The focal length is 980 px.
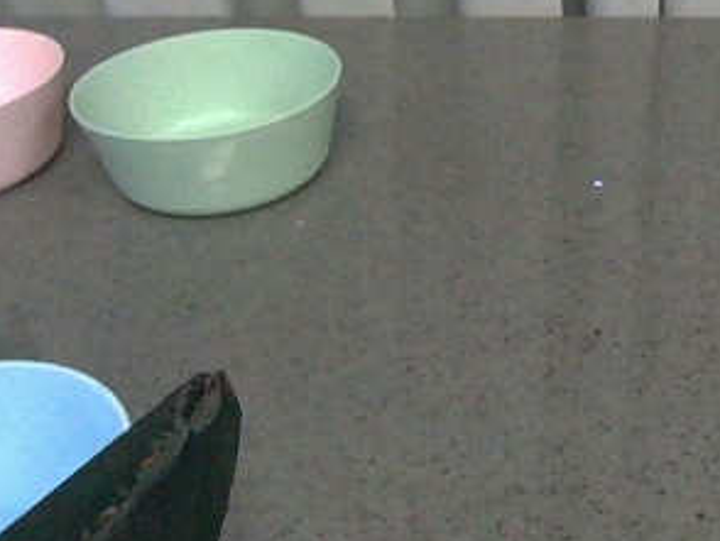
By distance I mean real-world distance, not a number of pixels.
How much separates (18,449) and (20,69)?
31.9 centimetres

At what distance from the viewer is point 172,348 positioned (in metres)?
0.36

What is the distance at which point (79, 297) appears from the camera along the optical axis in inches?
15.59

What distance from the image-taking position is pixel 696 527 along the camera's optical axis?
27.0 centimetres

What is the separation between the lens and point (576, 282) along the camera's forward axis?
369mm

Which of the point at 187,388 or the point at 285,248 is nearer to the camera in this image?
the point at 187,388

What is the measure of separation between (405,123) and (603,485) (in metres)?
0.25

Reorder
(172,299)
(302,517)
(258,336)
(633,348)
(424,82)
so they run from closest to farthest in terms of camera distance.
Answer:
(302,517) → (633,348) → (258,336) → (172,299) → (424,82)

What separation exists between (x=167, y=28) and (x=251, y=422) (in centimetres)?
38.1

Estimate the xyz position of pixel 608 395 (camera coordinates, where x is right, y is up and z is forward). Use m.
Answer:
(0.082, -0.041, 0.317)

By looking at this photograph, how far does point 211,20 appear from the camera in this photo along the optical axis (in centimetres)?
65.2

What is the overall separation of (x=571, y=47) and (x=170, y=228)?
10.37 inches

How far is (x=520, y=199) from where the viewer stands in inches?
16.61

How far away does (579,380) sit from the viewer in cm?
32.4

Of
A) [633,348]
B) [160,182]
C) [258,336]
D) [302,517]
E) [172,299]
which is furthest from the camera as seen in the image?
[160,182]

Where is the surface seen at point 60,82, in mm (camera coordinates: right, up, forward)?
(-138, 89, 478)

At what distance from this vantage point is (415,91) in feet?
1.72

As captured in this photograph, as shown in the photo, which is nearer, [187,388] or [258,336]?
[187,388]

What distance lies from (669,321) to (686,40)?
0.902 ft

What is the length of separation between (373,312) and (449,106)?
0.17 meters

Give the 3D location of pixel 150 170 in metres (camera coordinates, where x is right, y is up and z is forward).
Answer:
(-0.084, 0.042, 0.414)

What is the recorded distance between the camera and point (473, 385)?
12.93 inches

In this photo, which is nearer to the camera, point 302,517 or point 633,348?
point 302,517
